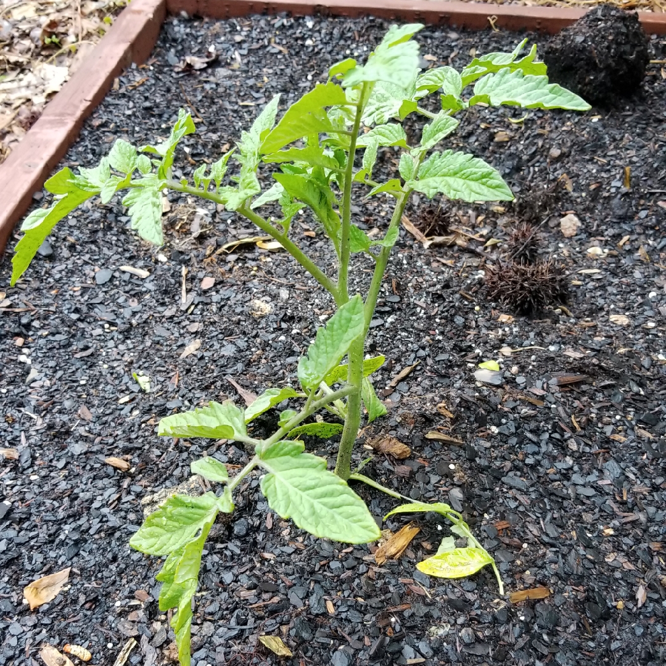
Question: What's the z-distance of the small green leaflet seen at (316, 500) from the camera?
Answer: 369 mm

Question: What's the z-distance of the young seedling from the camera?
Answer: 426 mm

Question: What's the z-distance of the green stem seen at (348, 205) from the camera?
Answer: 409 mm

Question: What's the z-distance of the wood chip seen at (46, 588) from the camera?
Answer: 510 mm

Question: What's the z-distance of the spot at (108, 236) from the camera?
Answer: 705 mm

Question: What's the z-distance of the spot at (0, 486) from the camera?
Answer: 554 mm

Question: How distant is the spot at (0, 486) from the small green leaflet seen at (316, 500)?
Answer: 273 mm

